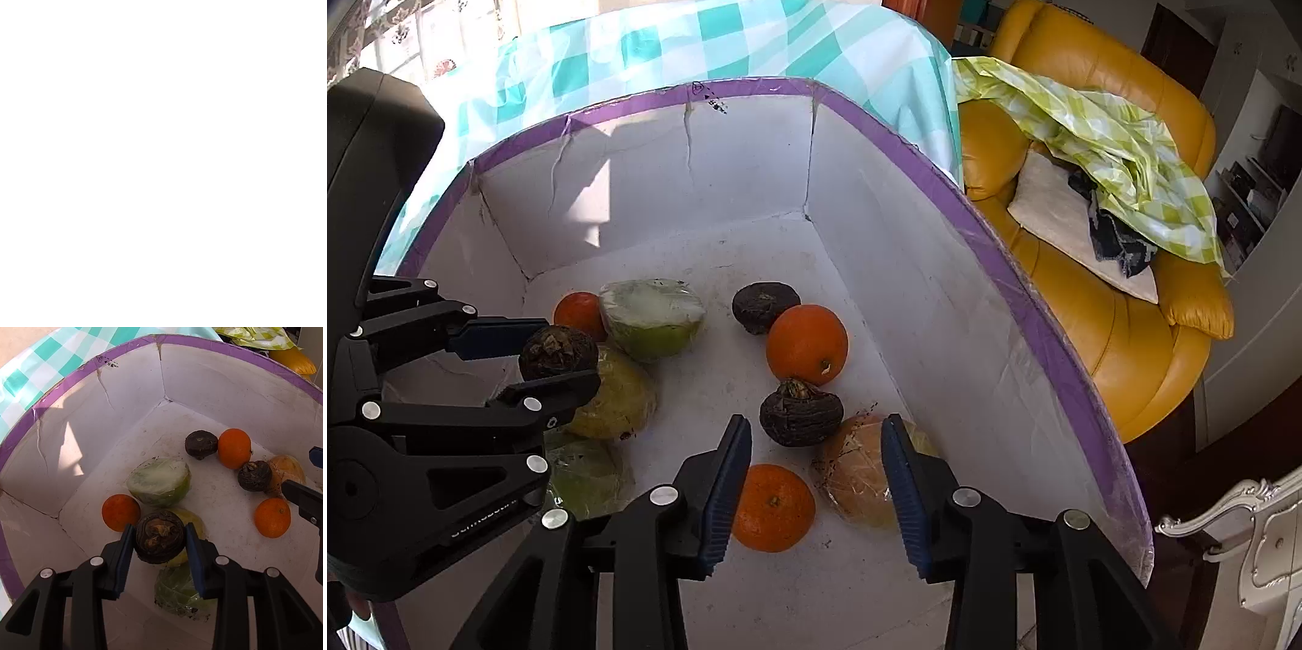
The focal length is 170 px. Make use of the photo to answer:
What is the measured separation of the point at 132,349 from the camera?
151 mm

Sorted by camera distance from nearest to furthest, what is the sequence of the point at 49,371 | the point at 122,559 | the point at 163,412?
the point at 122,559, the point at 163,412, the point at 49,371

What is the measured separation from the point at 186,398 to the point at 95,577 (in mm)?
239

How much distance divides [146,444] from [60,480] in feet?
0.38

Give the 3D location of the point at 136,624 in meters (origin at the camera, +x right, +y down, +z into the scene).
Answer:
(-0.020, 0.110, 0.107)

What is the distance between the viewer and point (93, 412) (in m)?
0.17

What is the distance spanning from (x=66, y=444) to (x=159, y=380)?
153mm

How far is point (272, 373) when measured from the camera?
0.389 ft

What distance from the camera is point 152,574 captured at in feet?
0.51

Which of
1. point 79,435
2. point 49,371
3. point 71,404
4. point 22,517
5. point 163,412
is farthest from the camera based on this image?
point 49,371

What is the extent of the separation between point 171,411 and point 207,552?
0.689 feet

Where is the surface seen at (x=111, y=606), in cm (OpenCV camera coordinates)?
(-4.1, 9.7, 11.3)

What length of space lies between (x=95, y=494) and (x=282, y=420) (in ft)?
0.78

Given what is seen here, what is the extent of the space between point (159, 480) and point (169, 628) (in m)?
0.14

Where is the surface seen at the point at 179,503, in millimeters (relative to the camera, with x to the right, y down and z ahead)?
(19, 16, 183)

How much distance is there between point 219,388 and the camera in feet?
0.58

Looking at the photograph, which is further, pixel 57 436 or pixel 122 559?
pixel 57 436

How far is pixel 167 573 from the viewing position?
133 millimetres

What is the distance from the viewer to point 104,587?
65 mm

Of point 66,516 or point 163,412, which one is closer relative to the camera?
point 66,516

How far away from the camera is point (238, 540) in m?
0.16

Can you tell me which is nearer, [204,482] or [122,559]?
[122,559]

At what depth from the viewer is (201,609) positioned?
0.369 ft
